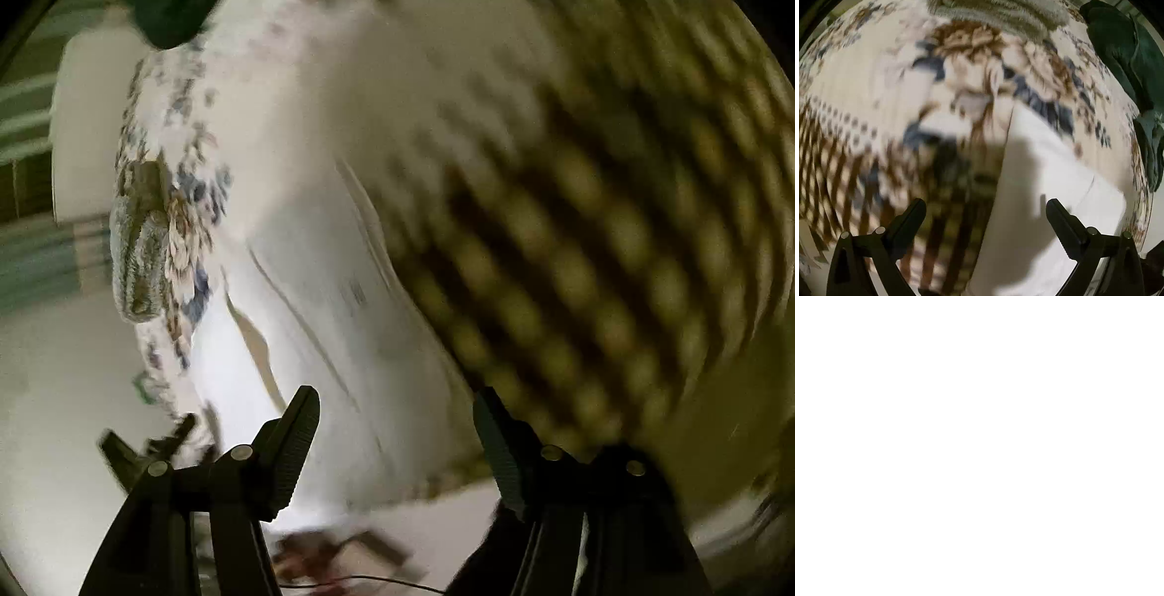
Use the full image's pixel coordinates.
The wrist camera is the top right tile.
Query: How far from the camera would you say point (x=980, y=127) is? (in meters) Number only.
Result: 0.180
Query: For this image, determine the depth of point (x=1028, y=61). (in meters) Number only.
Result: 0.233
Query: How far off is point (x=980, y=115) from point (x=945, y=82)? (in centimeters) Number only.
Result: 6.8
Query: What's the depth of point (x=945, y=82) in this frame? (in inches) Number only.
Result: 7.2
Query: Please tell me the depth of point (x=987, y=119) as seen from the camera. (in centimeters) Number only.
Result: 18.4
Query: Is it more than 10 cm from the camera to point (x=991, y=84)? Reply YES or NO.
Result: YES.
